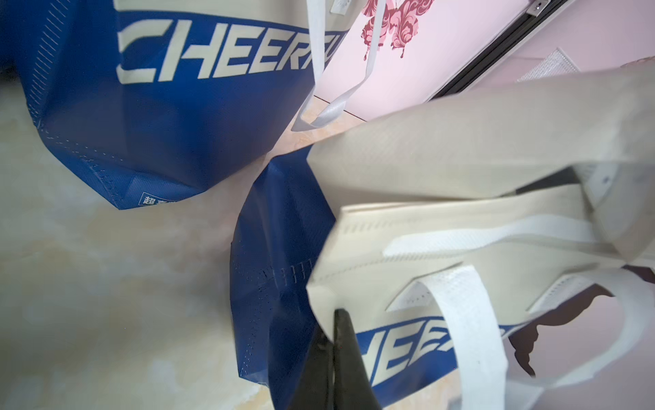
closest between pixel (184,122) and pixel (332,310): pixel (332,310)
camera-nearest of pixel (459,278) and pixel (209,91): pixel (459,278)
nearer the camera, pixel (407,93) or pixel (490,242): pixel (490,242)
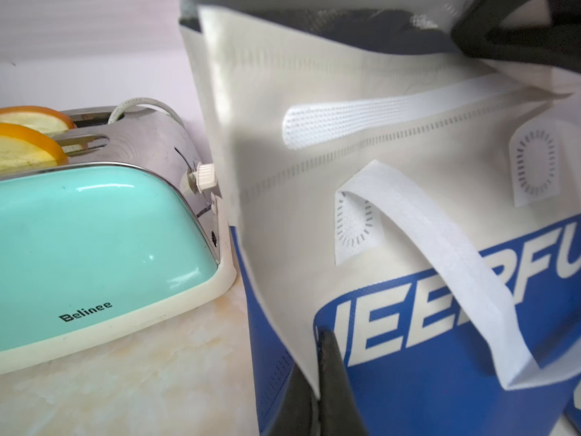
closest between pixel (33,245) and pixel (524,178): pixel (524,178)
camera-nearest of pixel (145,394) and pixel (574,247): pixel (574,247)
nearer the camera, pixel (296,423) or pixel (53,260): pixel (296,423)
